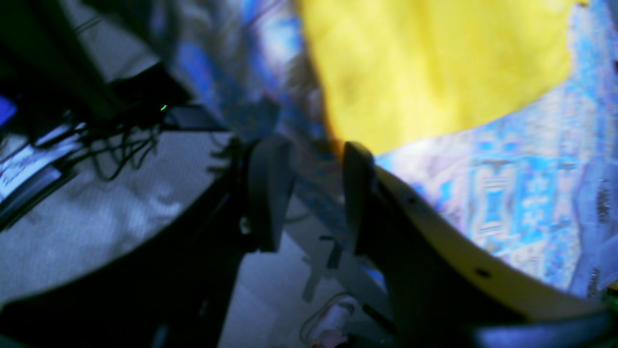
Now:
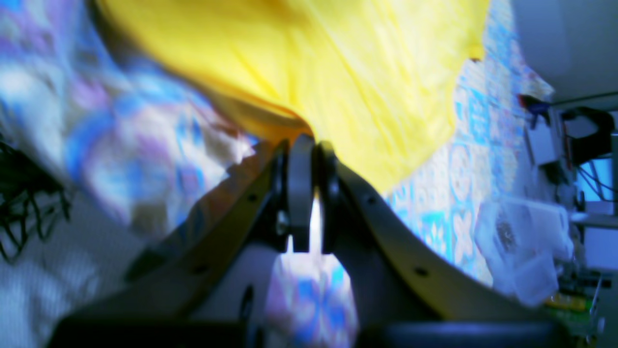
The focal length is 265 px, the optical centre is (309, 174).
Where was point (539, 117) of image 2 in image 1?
out of view
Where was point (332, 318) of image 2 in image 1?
hidden
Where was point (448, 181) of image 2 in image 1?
[559, 129]
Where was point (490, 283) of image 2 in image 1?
[579, 254]
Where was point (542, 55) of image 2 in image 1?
out of view
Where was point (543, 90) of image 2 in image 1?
out of view
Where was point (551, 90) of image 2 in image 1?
out of view
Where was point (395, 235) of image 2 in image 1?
on the gripper
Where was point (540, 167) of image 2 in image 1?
out of view
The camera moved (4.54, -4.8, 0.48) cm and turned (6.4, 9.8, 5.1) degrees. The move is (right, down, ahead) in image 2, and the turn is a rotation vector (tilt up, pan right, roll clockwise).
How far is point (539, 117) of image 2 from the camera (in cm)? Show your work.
Match in image 1: out of view, so can't triangulate
Estimated depth ≈ 67.9 cm
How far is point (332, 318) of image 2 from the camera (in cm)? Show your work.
Match in image 1: hidden, so can't triangulate
Estimated depth ≈ 19.2 cm
